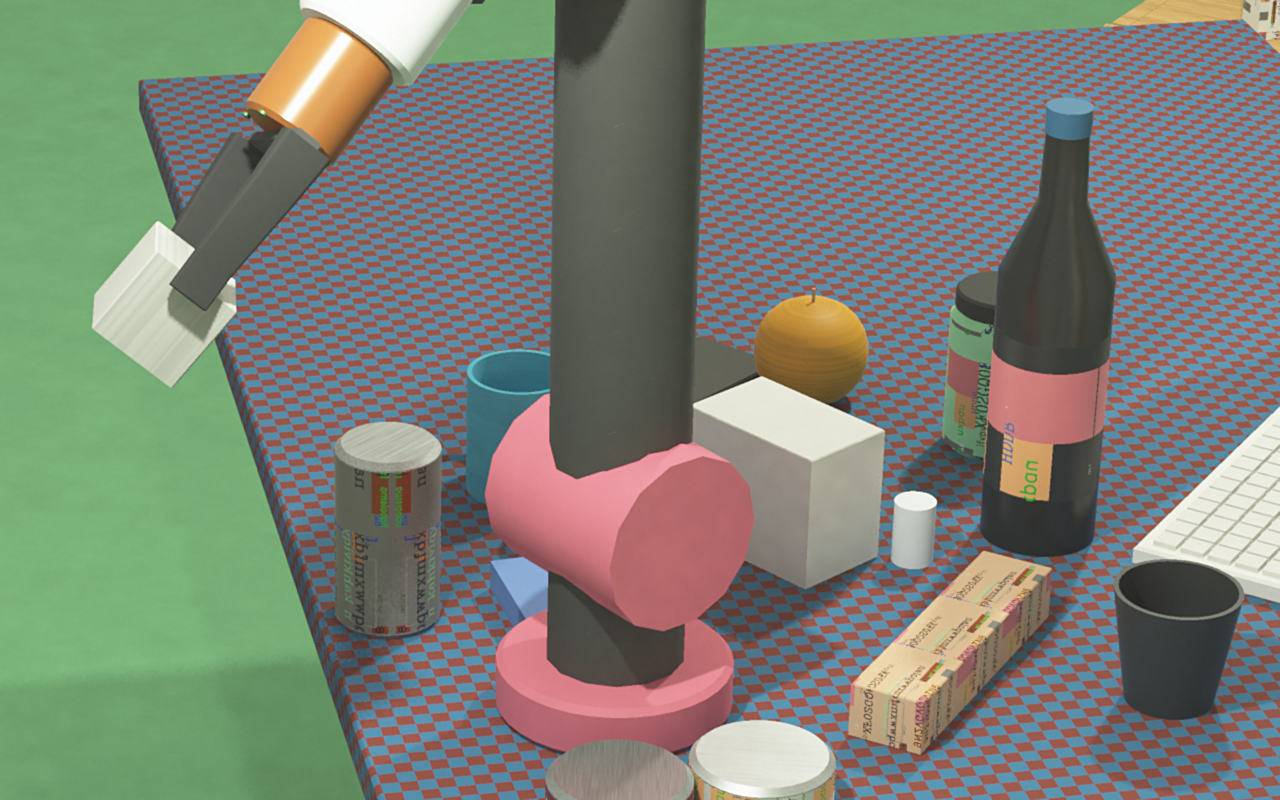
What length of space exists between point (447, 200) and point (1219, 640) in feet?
3.090

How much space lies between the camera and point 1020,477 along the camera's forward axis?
2.596m

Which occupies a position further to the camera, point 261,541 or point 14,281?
point 14,281

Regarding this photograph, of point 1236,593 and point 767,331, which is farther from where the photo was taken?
point 767,331

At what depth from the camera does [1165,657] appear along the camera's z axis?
2401mm

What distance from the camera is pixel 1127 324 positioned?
9.711 ft

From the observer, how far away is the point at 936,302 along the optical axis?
2.987 metres

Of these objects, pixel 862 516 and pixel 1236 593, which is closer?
pixel 1236 593

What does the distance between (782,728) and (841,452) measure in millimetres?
268

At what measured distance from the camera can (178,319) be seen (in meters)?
2.071

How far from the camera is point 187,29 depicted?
5.586m

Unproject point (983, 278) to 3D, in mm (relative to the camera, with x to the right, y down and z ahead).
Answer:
(235, -83, 2732)

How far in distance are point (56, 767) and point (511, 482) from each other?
1.506m

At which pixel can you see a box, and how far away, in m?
(799,477), 2.538 m

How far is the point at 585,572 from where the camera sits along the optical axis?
232.1 centimetres

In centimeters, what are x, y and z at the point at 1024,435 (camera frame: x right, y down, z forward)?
(24.9, 2.3, 258.3)

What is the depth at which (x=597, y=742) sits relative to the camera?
7.588ft

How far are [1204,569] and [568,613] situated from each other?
1.304 feet

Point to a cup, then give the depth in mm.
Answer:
(1174, 634), 2390 mm
